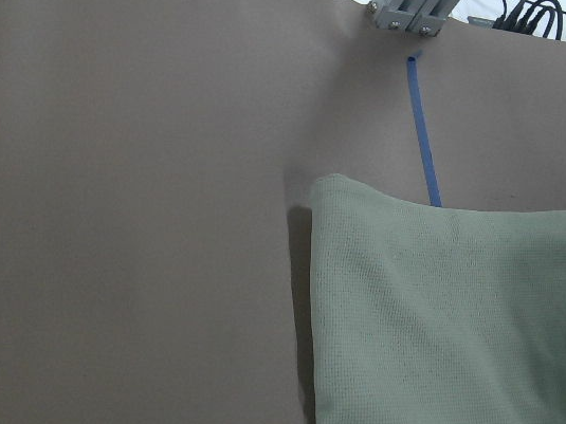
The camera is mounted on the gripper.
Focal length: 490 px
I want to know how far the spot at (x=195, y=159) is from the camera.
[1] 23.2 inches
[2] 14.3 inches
2
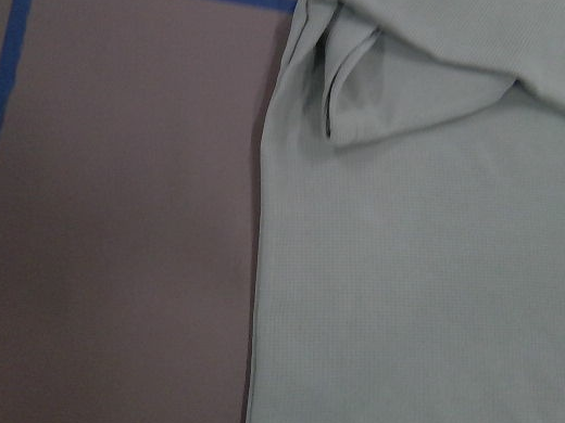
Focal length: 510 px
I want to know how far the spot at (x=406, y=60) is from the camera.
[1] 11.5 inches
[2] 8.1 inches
1
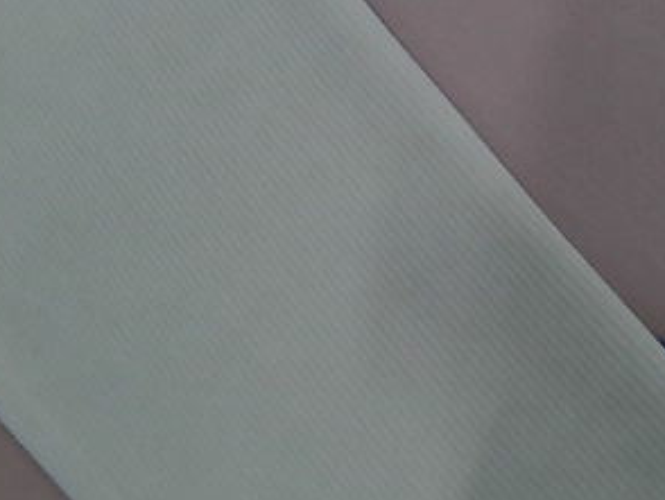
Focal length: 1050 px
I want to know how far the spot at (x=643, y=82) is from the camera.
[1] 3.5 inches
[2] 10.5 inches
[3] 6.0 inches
2
